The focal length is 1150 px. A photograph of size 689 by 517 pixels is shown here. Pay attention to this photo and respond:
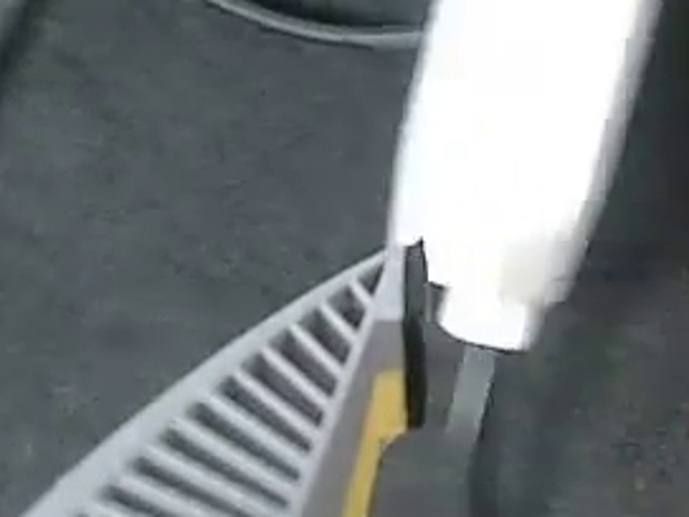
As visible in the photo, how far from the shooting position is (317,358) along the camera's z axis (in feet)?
0.360

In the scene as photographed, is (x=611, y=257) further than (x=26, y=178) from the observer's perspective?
No

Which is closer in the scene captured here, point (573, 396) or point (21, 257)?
point (573, 396)

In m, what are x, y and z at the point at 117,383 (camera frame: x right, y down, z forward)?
(-0.034, 0.018, 0.184)

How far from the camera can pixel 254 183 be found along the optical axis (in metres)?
0.173

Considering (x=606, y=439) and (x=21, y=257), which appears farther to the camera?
(x=21, y=257)

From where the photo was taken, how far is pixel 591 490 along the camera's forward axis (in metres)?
0.161

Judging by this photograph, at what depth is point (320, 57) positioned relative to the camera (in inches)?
6.62

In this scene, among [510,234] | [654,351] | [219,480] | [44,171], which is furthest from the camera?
[44,171]

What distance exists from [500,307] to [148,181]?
2.59 inches

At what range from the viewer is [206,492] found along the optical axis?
96 millimetres

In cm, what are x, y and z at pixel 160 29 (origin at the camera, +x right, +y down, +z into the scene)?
(-2.8, -3.5, 17.6)

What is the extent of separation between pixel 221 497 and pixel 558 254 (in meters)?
0.057

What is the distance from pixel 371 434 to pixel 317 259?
63 millimetres

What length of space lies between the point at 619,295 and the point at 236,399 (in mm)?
69

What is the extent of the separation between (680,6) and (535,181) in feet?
0.123

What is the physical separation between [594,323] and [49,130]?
88mm

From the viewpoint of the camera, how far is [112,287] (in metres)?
0.183

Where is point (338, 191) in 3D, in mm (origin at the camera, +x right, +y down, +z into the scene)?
(-1, -10, 169)

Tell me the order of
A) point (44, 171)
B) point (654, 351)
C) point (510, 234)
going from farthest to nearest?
point (44, 171), point (654, 351), point (510, 234)

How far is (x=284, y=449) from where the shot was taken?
0.100 metres

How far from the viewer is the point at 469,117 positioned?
0.136 m

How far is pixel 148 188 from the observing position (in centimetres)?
17.9
